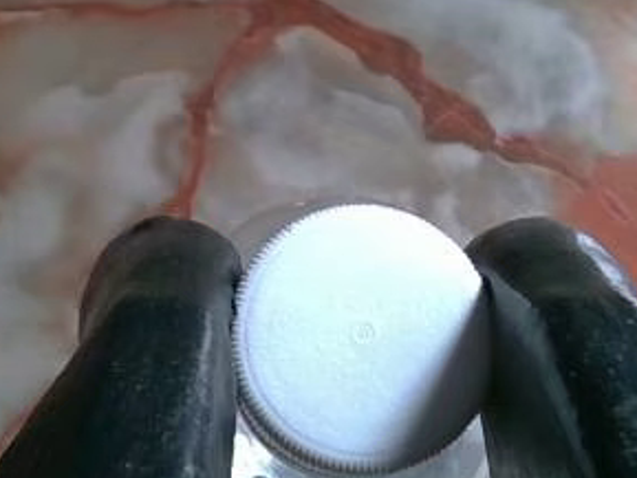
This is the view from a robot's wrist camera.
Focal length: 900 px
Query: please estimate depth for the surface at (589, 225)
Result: About 233 mm
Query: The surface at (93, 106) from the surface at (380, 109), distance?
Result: About 78 mm
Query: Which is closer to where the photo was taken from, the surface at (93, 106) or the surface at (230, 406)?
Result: The surface at (230, 406)
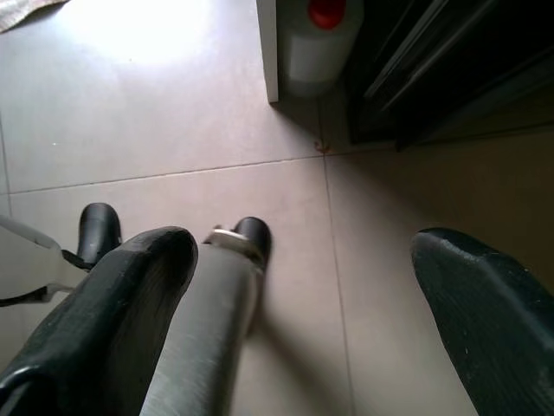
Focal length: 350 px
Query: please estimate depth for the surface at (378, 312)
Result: About 615 mm
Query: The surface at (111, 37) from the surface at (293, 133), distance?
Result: About 379 mm
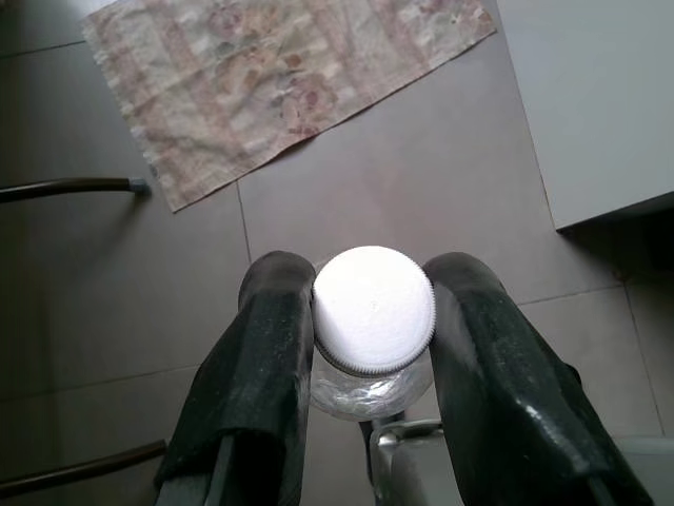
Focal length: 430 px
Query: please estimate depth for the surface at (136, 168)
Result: About 706 mm
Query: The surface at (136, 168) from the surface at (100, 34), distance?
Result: About 253 mm
